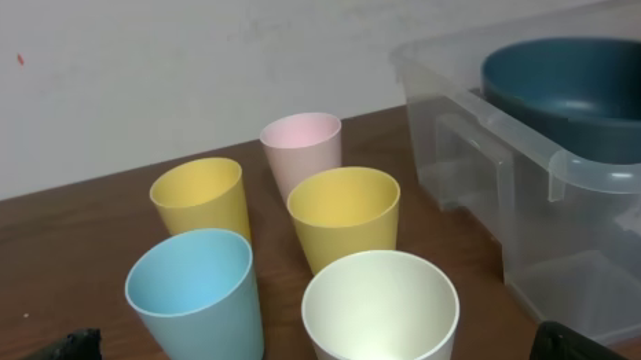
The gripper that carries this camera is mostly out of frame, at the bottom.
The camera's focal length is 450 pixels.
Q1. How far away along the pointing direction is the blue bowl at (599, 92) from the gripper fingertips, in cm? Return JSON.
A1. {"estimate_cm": 30.2}

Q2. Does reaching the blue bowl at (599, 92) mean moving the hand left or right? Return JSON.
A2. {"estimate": "right"}

